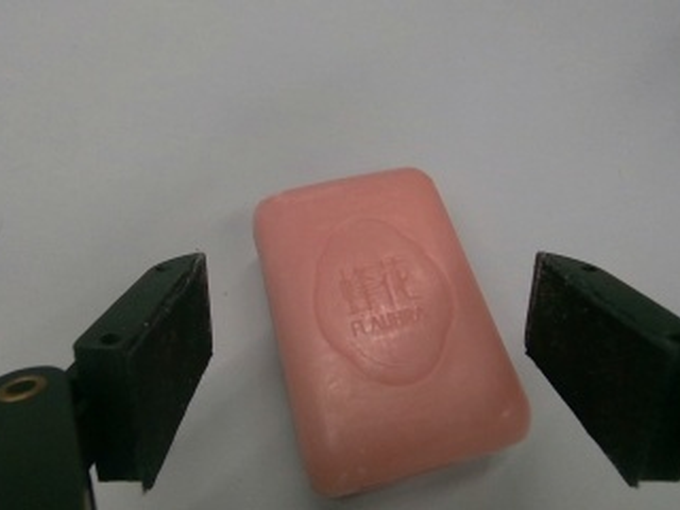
Tell me the distance from the viewpoint to the surface at (145, 151). No need to be exact. 6 inches.
I'm trying to tell which is farther from the camera, the surface at (190, 304) or the surface at (211, 49). The surface at (211, 49).
Between the surface at (411, 332) and the surface at (137, 120), what's closest to the camera? The surface at (411, 332).
The surface at (211, 49) is how far from the surface at (137, 120)? No need to be exact. 2 inches.
Does the surface at (460, 192) fall at a range of less than 5 inches from the camera? Write 1 for yes and 0 for no. 0
